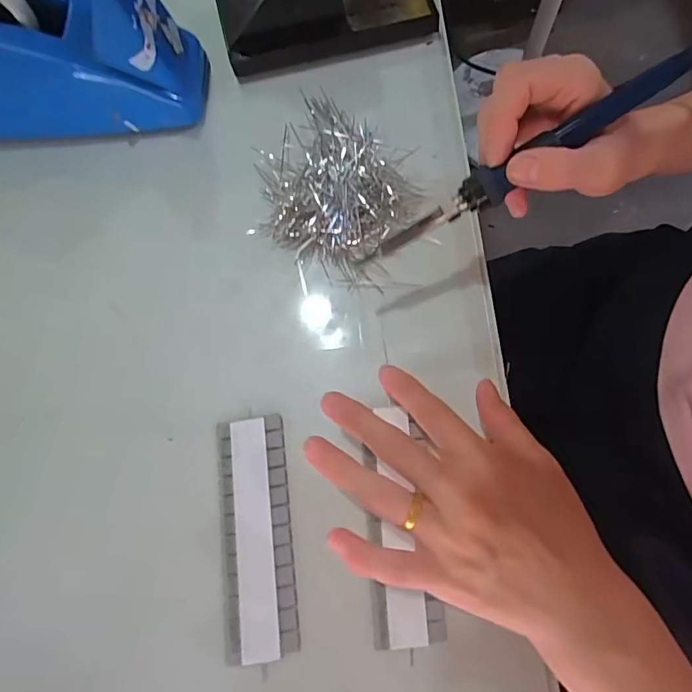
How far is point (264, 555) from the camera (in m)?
0.276
